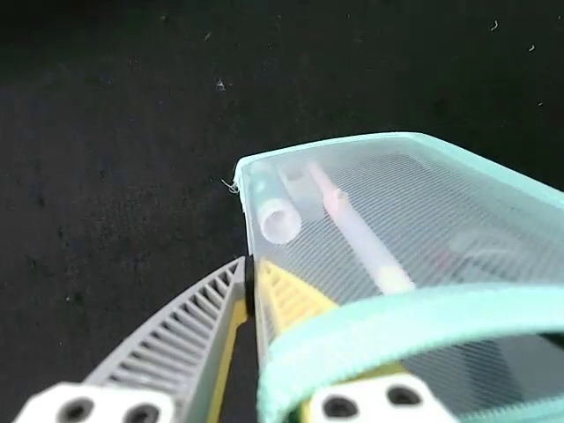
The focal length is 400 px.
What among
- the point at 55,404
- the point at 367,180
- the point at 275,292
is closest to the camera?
the point at 55,404

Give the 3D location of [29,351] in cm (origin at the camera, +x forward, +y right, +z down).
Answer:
(23.8, -14.4, 8.6)

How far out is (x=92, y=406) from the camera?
71mm

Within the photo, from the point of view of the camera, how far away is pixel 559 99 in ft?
0.777

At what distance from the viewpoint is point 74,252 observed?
244 millimetres

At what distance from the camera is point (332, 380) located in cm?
7.9

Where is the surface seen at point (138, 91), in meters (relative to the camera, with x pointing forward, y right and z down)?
(0.255, -0.085, -0.073)

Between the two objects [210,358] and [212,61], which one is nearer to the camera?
[210,358]

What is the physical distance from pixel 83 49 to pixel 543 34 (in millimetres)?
288

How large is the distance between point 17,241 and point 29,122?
76mm

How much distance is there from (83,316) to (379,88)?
224mm

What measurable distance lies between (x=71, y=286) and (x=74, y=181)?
6.5cm

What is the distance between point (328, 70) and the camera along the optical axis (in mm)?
248

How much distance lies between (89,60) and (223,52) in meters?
0.088

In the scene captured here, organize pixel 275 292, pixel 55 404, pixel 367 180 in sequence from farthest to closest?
pixel 367 180
pixel 275 292
pixel 55 404

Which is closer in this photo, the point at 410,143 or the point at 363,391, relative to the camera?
the point at 363,391

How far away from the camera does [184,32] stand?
0.846 feet

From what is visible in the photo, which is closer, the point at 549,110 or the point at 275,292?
the point at 275,292

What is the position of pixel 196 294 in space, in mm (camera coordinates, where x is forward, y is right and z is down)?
(116, -22, 25)

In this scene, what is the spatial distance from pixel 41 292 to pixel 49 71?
0.461 feet

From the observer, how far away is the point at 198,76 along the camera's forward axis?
0.253 m

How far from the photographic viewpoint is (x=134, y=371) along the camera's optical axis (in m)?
0.089

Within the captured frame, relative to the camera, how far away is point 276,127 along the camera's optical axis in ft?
0.807
